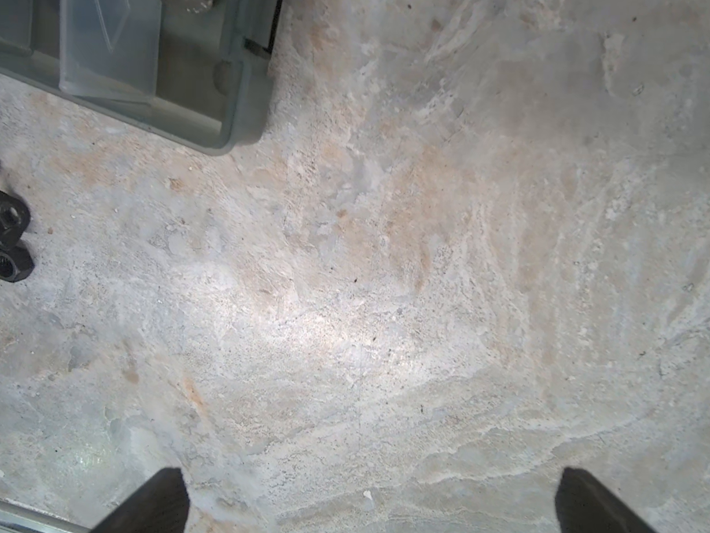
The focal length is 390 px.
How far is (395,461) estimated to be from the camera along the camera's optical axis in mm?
245

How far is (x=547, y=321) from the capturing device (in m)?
0.207

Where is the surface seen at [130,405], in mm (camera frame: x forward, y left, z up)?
(265, 149, -87)

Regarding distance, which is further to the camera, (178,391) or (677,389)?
(178,391)

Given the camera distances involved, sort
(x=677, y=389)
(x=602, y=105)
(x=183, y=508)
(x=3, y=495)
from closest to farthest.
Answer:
(x=183, y=508), (x=602, y=105), (x=677, y=389), (x=3, y=495)

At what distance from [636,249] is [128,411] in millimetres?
319

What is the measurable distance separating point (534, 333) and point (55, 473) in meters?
0.345

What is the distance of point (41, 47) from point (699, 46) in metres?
0.316

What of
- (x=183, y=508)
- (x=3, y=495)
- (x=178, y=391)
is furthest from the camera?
(x=3, y=495)

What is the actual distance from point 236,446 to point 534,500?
0.193 m

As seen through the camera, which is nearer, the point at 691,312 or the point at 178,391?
the point at 691,312

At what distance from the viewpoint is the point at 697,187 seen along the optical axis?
0.179 meters

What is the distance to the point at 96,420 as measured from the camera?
273mm

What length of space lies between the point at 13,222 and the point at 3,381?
0.369ft

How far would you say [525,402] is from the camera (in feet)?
0.725

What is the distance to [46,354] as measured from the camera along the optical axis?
26.5 centimetres

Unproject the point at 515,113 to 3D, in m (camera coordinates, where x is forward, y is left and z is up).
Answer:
(0.183, -0.077, 0.068)

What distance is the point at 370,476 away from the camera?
251 mm

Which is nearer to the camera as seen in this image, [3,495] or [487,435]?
[487,435]

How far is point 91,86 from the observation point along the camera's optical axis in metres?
0.161

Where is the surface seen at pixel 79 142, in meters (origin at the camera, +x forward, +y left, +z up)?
(0.222, 0.152, 0.065)

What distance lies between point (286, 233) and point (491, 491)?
19.5 cm

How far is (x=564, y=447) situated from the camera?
0.224 metres
